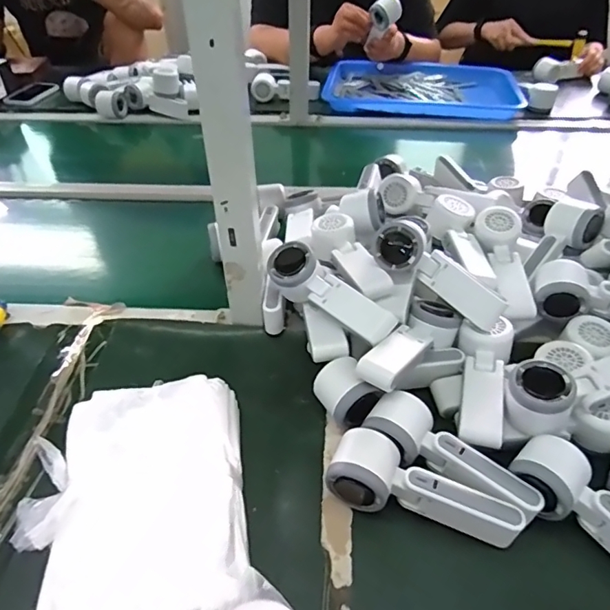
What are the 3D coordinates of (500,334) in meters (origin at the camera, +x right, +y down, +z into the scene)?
(0.213, 0.033, 0.545)

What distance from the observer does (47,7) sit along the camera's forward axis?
5.037 feet

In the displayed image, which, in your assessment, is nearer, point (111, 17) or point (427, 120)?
point (427, 120)

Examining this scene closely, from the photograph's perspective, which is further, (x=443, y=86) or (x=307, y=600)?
(x=443, y=86)

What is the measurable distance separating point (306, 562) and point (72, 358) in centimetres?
36.3

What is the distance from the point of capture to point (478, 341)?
21.65 inches

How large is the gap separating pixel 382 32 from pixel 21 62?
982 millimetres

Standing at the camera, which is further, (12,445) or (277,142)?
(277,142)

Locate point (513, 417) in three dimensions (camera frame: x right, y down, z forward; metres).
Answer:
(0.201, 0.109, 0.482)

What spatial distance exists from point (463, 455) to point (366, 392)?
0.343 ft

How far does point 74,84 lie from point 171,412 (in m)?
1.06

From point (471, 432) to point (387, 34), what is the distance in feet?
3.39

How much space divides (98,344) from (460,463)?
0.43m

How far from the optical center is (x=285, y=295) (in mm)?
619

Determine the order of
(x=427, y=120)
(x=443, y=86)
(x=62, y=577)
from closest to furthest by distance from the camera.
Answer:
(x=62, y=577) → (x=427, y=120) → (x=443, y=86)

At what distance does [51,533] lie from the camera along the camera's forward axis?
1.300 ft

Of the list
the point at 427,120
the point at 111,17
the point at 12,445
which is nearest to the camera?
the point at 12,445

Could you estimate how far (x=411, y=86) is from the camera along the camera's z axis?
130.3 centimetres

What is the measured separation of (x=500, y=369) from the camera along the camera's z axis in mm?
521

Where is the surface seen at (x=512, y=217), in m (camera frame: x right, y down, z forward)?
(0.269, -0.114, 0.646)

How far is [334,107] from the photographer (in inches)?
47.24

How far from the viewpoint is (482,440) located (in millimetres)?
470

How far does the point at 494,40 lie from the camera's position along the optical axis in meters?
1.45
